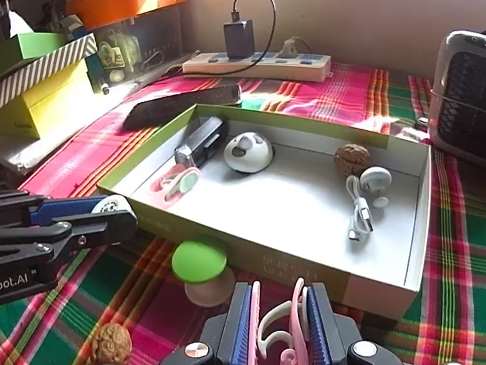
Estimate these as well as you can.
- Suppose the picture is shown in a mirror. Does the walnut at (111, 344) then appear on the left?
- no
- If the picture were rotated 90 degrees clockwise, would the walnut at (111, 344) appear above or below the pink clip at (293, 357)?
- above
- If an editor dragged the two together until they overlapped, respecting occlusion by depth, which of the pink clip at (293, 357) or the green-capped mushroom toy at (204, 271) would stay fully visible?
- the pink clip
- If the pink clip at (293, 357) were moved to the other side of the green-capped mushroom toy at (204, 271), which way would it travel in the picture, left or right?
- left
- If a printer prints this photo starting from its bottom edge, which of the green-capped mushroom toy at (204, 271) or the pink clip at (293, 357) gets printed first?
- the pink clip
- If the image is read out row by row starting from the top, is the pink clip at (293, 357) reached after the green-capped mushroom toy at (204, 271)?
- yes
